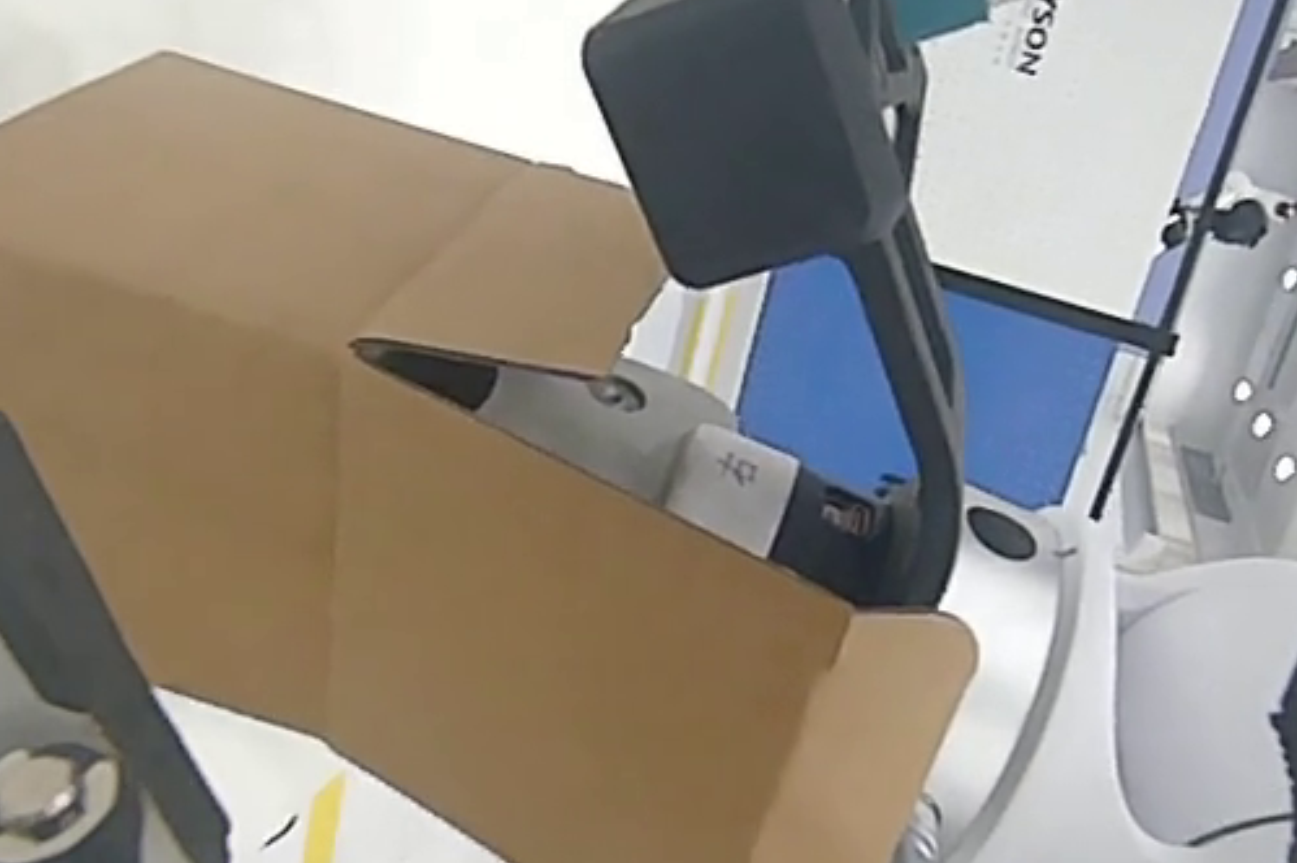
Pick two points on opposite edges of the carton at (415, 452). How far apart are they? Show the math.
True size: about 11.1 cm
Edge pixels: (263, 722), (574, 172)
Size in the image = sqrt((574 - 263)^2 + (722 - 172)^2) = 632 px
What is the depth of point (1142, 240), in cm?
298.7
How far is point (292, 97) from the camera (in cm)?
23.9
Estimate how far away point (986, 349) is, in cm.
315.4
